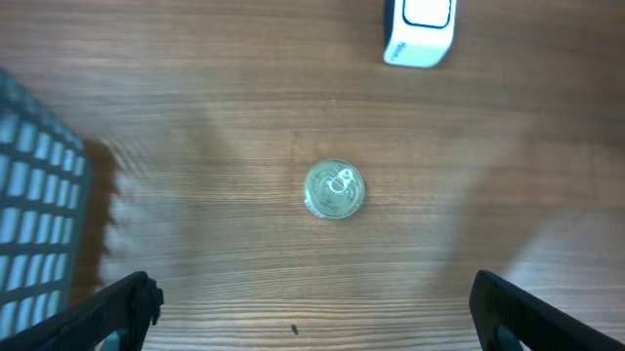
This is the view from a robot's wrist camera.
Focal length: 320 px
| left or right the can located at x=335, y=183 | right |
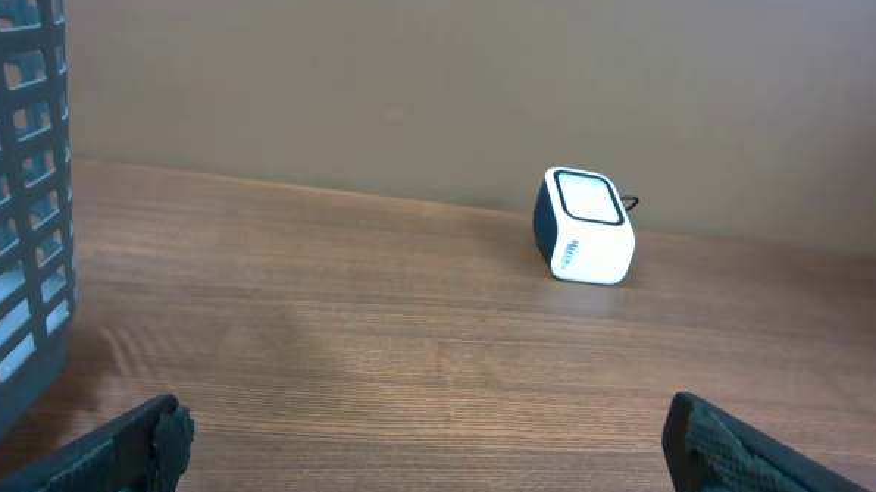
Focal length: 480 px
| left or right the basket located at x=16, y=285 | left |
